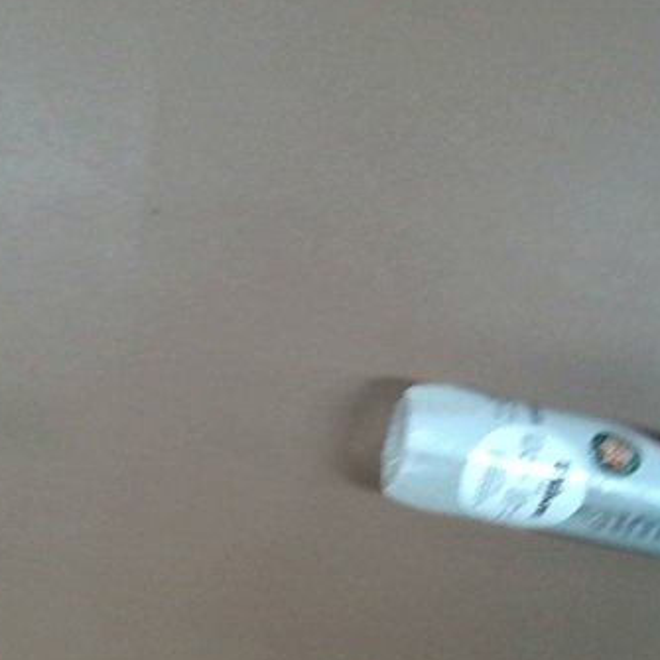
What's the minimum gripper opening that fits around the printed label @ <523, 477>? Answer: ~6.9 cm
